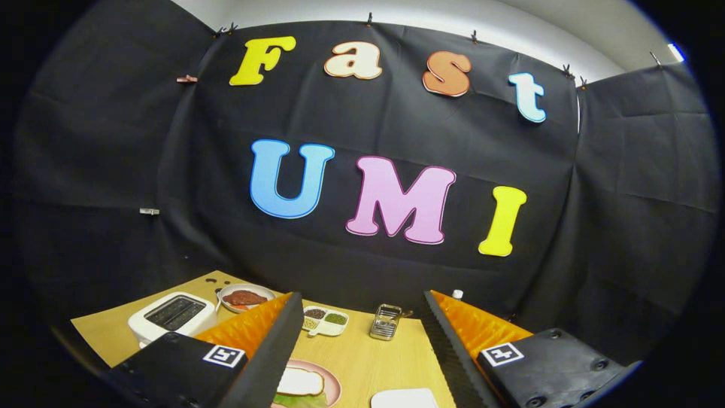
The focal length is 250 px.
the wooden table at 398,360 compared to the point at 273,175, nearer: wooden table at 398,360
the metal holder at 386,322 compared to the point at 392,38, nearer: metal holder at 386,322
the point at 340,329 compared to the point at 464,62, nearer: point at 340,329
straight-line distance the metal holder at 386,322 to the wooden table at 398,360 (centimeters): 14
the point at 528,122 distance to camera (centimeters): 76
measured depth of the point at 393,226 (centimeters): 83
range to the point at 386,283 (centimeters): 84
